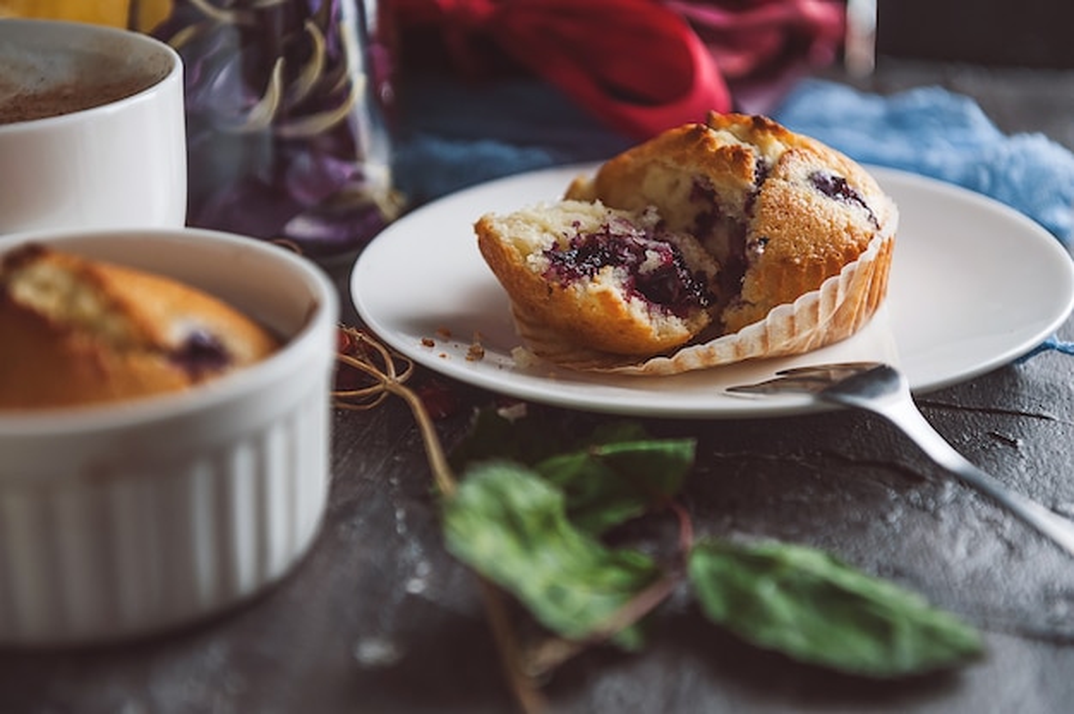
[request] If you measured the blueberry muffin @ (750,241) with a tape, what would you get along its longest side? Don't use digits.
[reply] eight centimetres
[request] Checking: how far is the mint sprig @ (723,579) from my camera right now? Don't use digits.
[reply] thirty-six centimetres
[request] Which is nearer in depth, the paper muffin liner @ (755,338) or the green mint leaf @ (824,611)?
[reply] the green mint leaf
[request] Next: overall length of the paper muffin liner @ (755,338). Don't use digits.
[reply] seven centimetres
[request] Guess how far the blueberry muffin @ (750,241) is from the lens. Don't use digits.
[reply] forty-four centimetres
